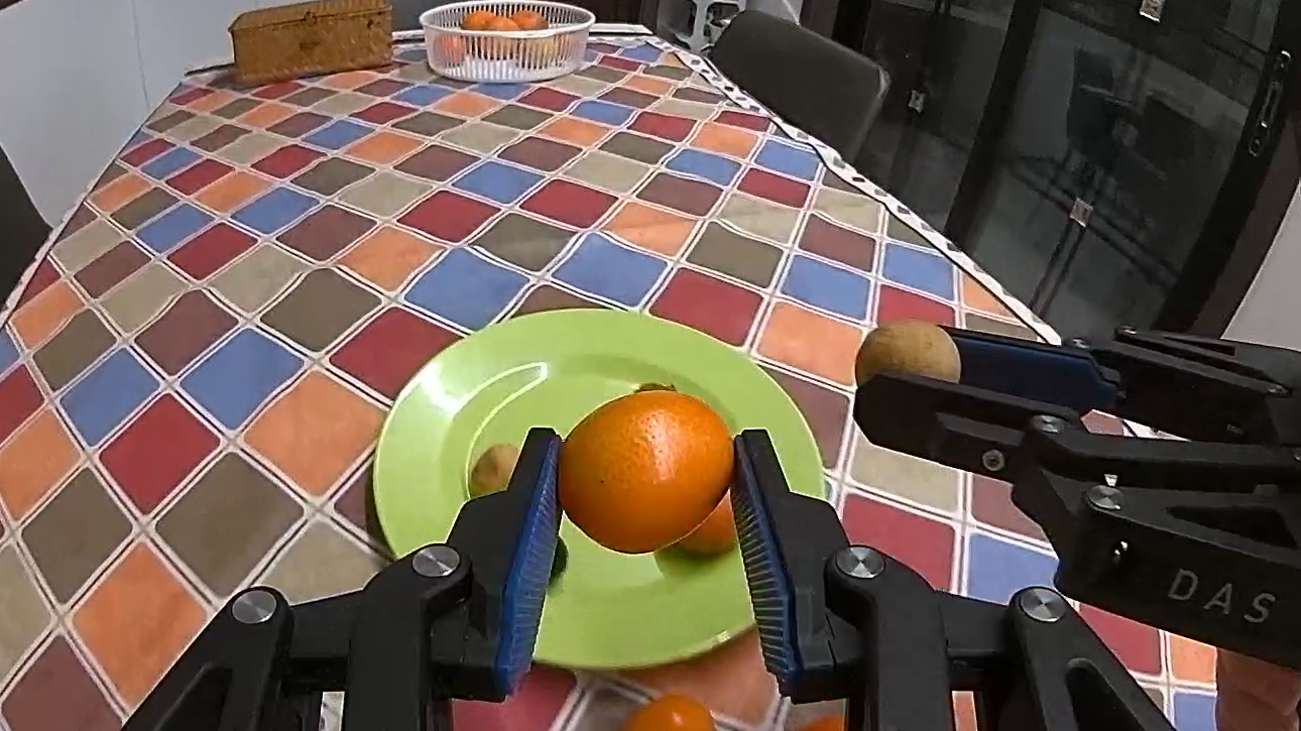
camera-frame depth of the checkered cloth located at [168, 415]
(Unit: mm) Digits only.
284
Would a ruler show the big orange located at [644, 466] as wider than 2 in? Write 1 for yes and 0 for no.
0
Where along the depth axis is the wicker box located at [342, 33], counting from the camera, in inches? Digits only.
30.6
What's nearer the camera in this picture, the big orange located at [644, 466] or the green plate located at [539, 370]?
big orange
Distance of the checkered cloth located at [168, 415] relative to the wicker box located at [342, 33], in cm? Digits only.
68.8
